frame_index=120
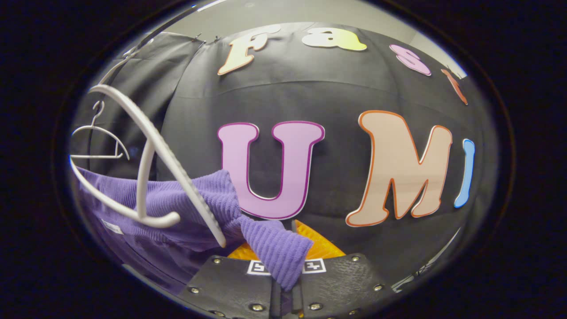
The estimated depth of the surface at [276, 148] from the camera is 36 cm.
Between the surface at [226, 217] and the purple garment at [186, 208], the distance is 4 cm.
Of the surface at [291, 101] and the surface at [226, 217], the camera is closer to the surface at [226, 217].
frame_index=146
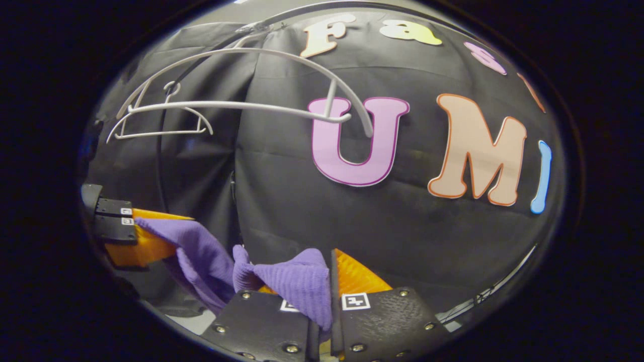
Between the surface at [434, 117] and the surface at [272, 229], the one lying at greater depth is the surface at [272, 229].
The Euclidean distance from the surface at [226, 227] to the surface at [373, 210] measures 68 cm.
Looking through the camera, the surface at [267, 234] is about 64 cm away.
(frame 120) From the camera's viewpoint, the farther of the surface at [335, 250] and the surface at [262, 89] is the surface at [262, 89].
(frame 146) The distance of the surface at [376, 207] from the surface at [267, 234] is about 48 cm.
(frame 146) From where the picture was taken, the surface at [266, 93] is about 53 cm away.
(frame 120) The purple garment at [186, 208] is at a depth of 9 cm.
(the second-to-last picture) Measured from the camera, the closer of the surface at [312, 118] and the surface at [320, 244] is the surface at [320, 244].
